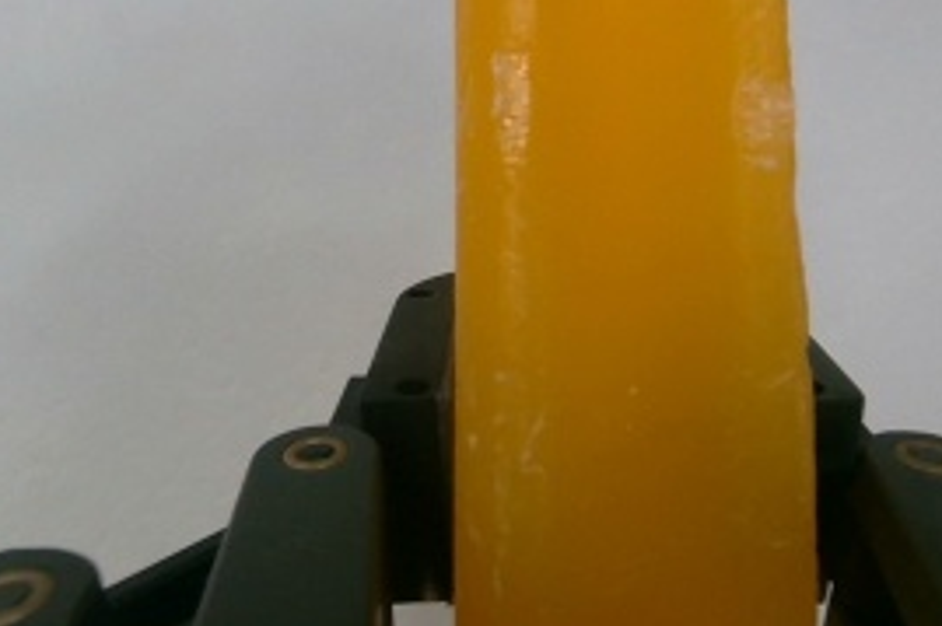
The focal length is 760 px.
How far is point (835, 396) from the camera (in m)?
0.082
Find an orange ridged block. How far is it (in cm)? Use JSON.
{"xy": [639, 526], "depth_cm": 7.1}
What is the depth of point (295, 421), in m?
0.167
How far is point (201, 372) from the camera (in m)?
0.168
